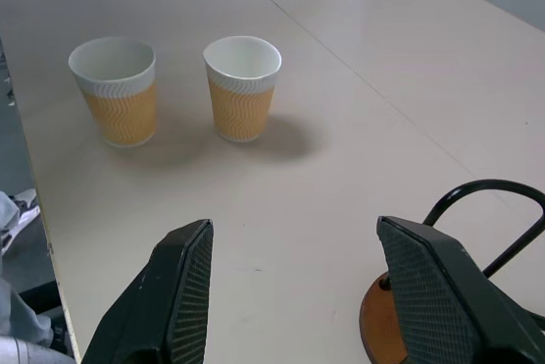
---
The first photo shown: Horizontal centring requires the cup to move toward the right.
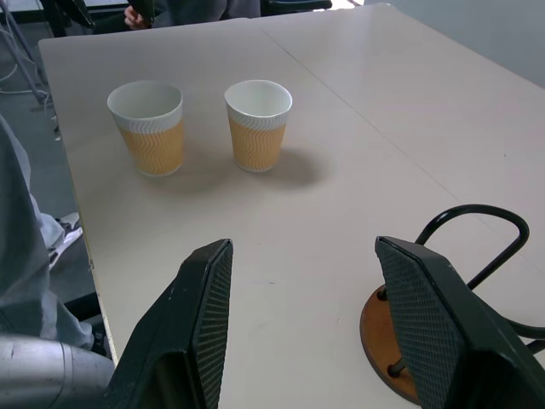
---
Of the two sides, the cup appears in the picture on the left.
